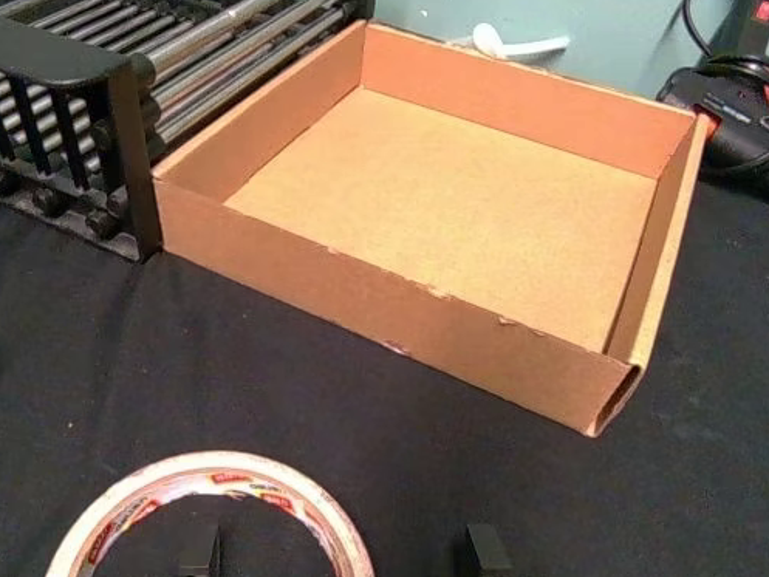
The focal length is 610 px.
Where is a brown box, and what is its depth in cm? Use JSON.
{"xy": [474, 211], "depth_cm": 30.7}
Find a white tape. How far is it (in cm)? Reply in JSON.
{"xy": [205, 474], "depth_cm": 19.9}
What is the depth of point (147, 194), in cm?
25.1
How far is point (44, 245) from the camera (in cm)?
27.7
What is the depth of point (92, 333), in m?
0.244
